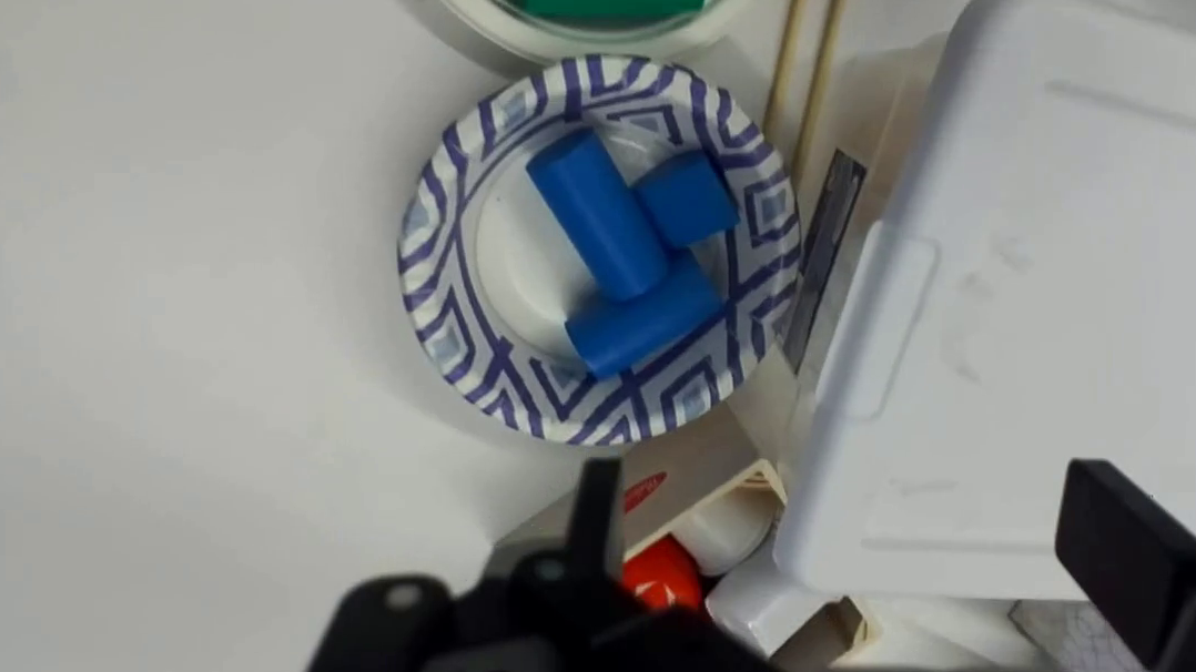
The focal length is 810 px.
how wide the patterned bowl is? Give it in cm. Digits only.
=> 14.7
